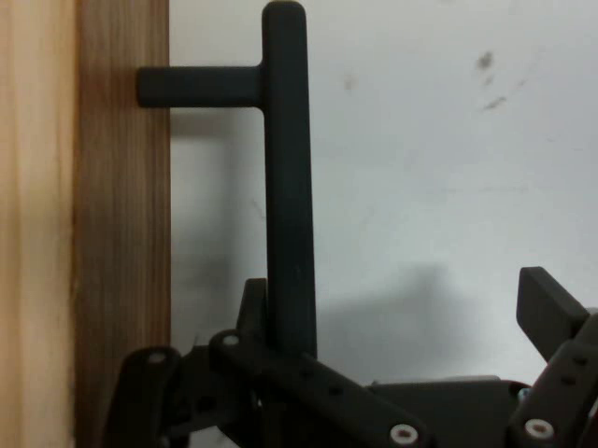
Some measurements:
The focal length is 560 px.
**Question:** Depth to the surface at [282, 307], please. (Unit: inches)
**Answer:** I'd estimate 6 inches.

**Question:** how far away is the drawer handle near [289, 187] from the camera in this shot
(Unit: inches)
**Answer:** The drawer handle near [289, 187] sits about 6 inches away.

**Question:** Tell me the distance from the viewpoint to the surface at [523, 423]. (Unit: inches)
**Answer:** About 4 inches.

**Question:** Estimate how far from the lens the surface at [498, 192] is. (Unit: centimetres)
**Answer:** Close to 22 centimetres.

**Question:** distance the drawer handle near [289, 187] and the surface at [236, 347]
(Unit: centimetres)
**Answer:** About 5 centimetres apart.

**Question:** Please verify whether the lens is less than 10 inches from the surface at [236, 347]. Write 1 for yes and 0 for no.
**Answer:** 1

